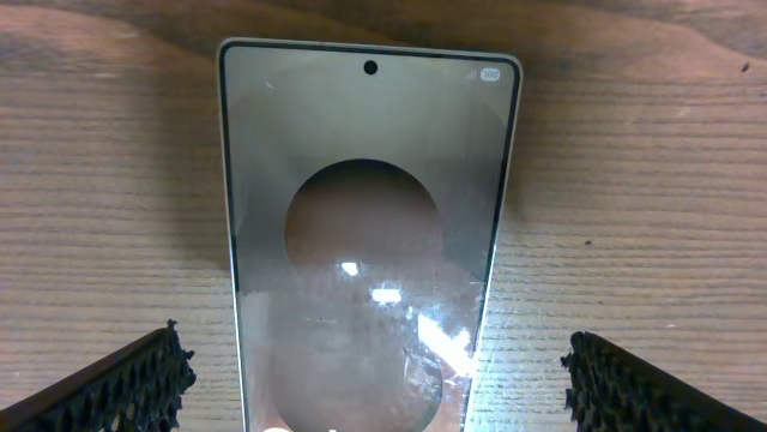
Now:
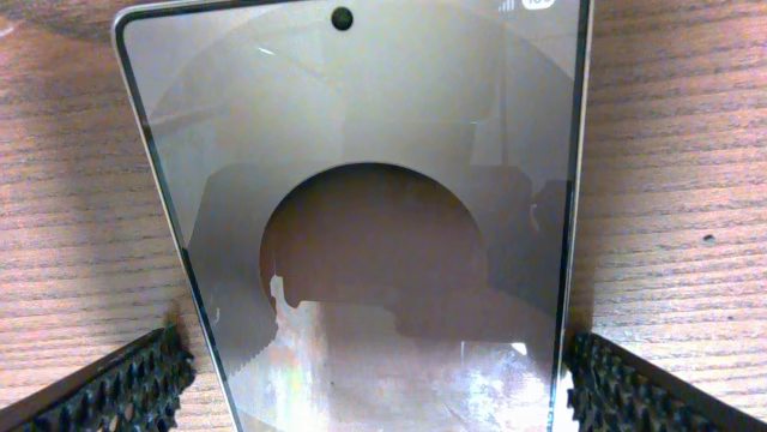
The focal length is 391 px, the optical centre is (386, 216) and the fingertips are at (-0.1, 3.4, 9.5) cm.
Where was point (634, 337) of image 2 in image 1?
[537, 311]
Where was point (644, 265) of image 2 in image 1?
[546, 258]
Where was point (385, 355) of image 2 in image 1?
[362, 302]
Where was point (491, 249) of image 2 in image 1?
[445, 229]
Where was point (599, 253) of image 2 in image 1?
[517, 246]
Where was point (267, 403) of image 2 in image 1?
[267, 327]
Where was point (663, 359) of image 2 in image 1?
[555, 329]
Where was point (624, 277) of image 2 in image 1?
[533, 265]
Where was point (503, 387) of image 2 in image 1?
[443, 332]
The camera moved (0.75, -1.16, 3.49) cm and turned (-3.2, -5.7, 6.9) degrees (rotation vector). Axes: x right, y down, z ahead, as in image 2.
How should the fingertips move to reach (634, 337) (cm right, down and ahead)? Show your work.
In image 1: (537, 311)
Lens distortion: small
With the camera's turn undone = (537, 311) rotated by (3.2, 5.7, -6.9) degrees = (591, 270)
Shift in y = 270 − 337 = -67 px
Pixels from centre = 270 − 216 = 54 px
Depth = (focal length × move down − pixels from centre × move ahead) ÷ shift = (391 × (-1.16) − 54 × 3.49) ÷ (-67) = (-453.56 − 188.46) ÷ (-67) = -642.02 ÷ (-67) = 9.6 cm
Right of the camera = (x − centre x) × depth ÷ focal length = (634 − 386) × 9.6 ÷ 391 = 6.1 cm
Down from the camera = (y − centre y) × depth ÷ focal length = (337 − 216) × 9.6 ÷ 391 = 3.0 cm
From the fingertips = (right, down, depth) − fingertips = (6.1, 3.0, 9.6) − (-0.1, 3.4, 9.5) = (6.2, -0.4, 0.1) cm
Is that point where the fingertips would close? no
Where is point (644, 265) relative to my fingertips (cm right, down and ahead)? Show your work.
In image 1: (546, 258)
Lens distortion: small
With the camera's turn undone = (546, 258) rotated by (3.2, 5.7, -6.9) degrees = (596, 215)
Shift in y = 215 − 265 = -50 px
Pixels from centre = 215 − 216 = -1 px
Depth = (focal length × move down − pixels from centre × move ahead) ÷ shift = (391 × (-1.16) − (-1) × 3.49) ÷ (-50) = (-453.56 − (-3.49)) ÷ (-50) = -450.07 ÷ (-50) = 9.0 cm
Right of the camera = (x − centre x) × depth ÷ focal length = (644 − 386) × 9.0 ÷ 391 = 5.9 cm
Down from the camera = (y − centre y) × depth ÷ focal length = (265 − 216) × 9.0 ÷ 391 = 1.1 cm
From the fingertips = (right, down, depth) − fingertips = (5.9, 1.1, 9.0) − (-0.1, 3.4, 9.5) = (6.0, -2.3, -0.5) cm
Is that point where the fingertips would close? no
